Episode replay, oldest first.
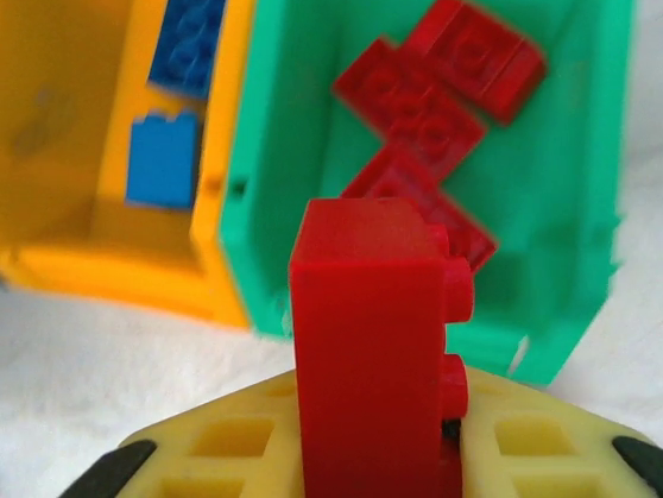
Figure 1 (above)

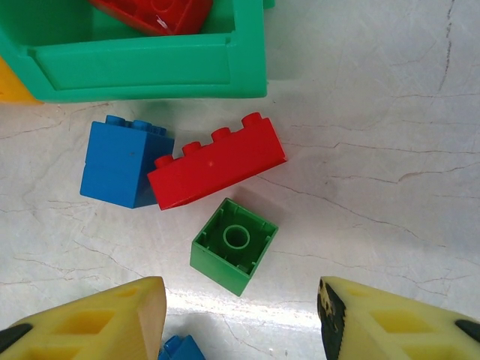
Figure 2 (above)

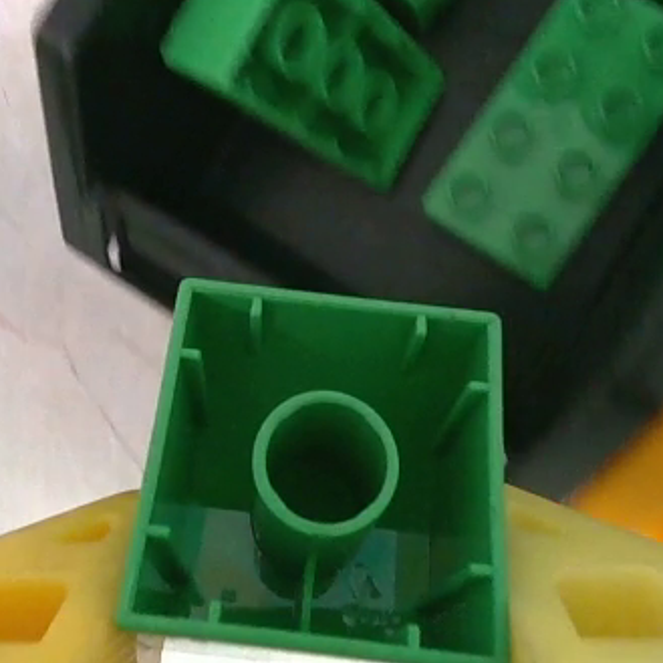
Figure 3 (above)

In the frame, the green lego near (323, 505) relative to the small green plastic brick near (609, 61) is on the left.
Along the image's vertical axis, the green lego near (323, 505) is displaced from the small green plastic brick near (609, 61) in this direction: down.
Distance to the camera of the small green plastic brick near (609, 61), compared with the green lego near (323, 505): farther.
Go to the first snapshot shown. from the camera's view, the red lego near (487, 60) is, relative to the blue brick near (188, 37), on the right.
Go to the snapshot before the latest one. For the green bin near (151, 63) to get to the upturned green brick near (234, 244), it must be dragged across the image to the right.
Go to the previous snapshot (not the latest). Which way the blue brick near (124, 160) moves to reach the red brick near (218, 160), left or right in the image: right.
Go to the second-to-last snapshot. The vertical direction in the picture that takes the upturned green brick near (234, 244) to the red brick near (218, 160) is up.
